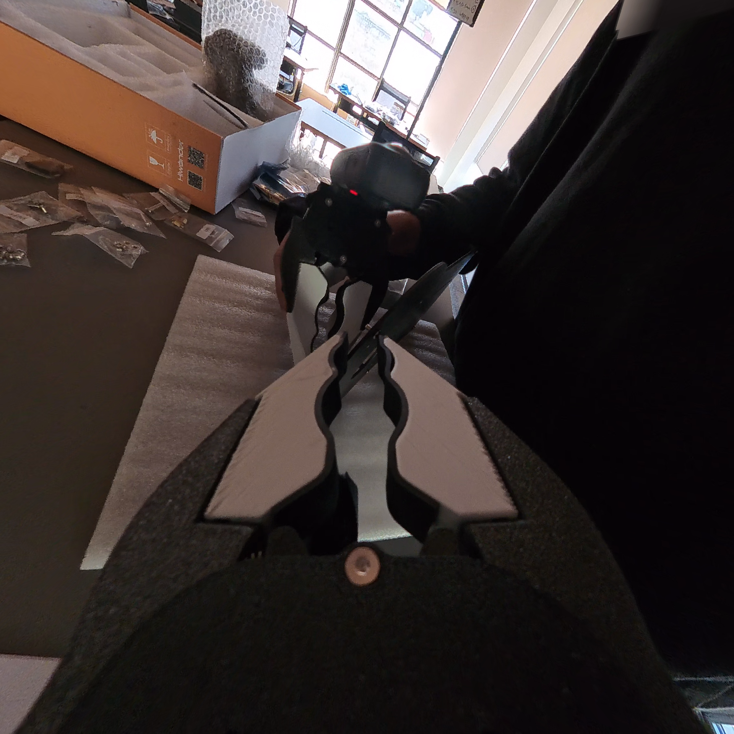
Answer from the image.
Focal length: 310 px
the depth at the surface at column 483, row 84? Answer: Approx. 453.7 cm
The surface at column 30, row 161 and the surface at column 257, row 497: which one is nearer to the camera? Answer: The surface at column 257, row 497
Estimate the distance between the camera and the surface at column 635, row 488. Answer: Approx. 19.2 cm
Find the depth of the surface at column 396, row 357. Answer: Approx. 11.6 cm
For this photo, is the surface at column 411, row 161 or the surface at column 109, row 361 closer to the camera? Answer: The surface at column 411, row 161
